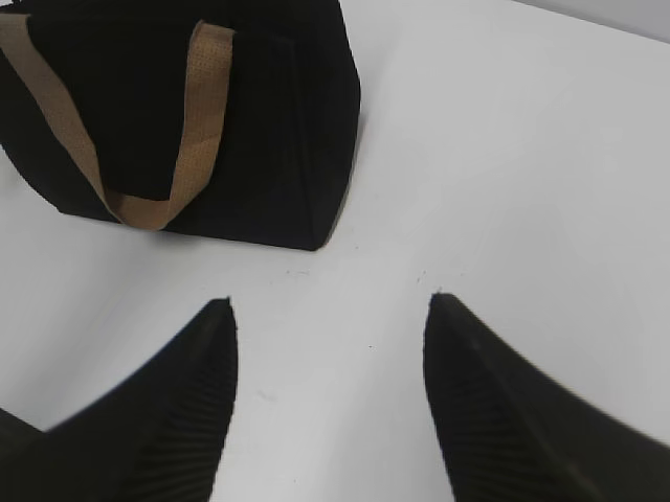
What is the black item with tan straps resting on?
It is resting on a plain white surface.

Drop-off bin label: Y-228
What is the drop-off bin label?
The drop-off bin label is Y-228.

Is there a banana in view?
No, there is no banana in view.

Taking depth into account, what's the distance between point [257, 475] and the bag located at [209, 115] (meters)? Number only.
0.251

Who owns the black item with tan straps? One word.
Unknown

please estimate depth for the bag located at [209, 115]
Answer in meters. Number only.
0.334

